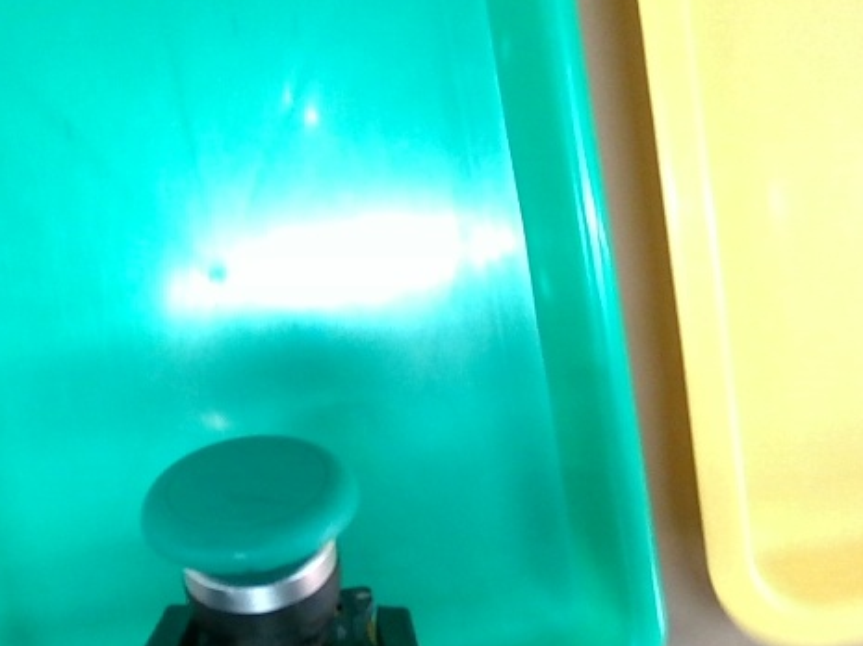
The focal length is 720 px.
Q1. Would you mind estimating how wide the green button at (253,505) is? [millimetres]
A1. 40mm

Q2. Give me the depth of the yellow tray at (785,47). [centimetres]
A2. 24.1cm

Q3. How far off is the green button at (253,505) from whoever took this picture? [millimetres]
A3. 132mm

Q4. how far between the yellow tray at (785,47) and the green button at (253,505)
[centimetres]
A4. 24.3cm

